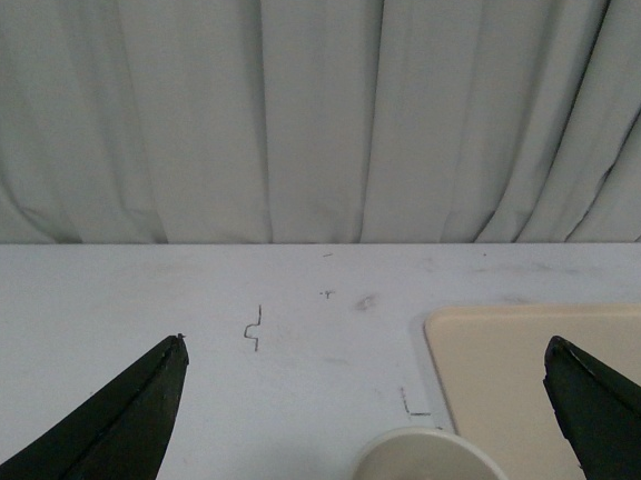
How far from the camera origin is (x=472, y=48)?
44.1 centimetres

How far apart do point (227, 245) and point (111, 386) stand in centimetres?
53.3

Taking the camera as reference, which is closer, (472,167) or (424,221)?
(472,167)

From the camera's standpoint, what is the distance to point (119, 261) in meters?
0.568

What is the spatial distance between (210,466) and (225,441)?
0.86 inches

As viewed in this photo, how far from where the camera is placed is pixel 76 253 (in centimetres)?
58.7

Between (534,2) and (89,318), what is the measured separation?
1.834ft

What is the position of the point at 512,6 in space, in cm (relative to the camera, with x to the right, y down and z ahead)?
(18.7, -22.8, 42.9)

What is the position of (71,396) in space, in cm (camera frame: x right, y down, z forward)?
(-22.1, 13.9, 38.9)

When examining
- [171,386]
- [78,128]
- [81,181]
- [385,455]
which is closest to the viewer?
[171,386]

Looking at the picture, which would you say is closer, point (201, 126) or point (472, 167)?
point (201, 126)

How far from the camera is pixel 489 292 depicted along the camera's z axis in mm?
520

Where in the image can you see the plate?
(540, 388)

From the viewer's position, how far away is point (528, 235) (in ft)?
1.980

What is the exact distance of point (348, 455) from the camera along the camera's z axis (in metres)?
0.344

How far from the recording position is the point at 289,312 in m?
0.487

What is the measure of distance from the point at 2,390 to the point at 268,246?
1.071 feet

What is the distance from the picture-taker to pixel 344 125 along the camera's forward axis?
485 mm
